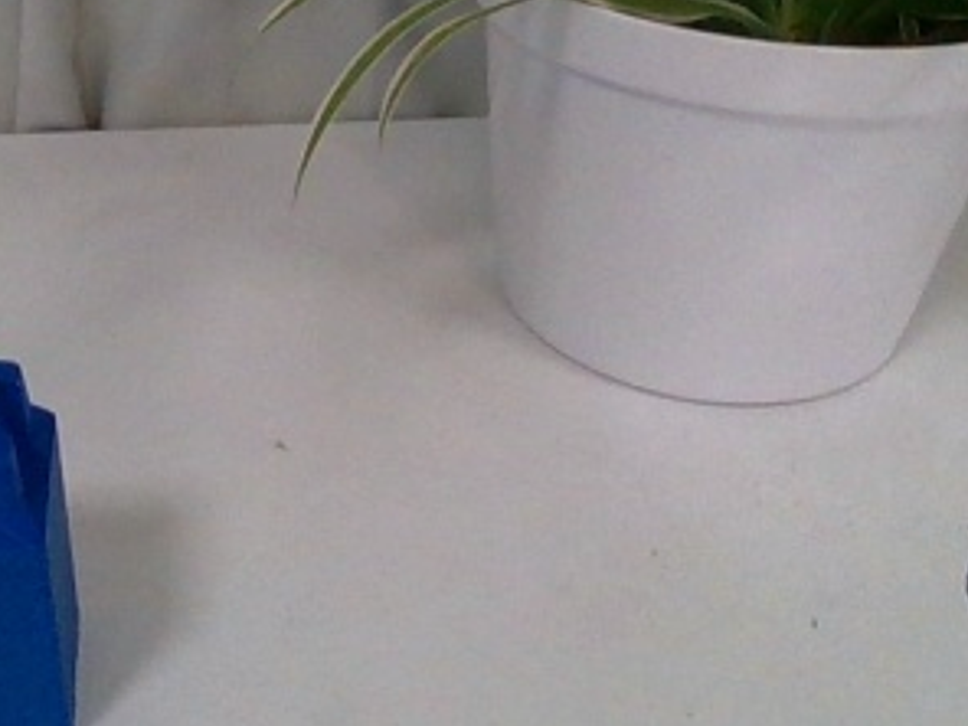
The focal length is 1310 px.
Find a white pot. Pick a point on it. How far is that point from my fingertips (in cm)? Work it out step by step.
Where the fingertips would meet: at (397, 524), depth ≈ 10.0 cm
White pot: at (737, 220), depth ≈ 37.4 cm
Forward = object depth − fingertip depth = 37.4 − 10.0 = 27.4 cm
Right of the fingertips ≈ 11.9 cm
Down from the fingertips ≈ -2.6 cm
Straight-line distance = √(forward² + right² + down²) = √(27.4² + 11.9² + (-2.6)²) = 30.0 cm
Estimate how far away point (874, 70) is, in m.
0.333
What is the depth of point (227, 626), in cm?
34.1
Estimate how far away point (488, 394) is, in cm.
42.9
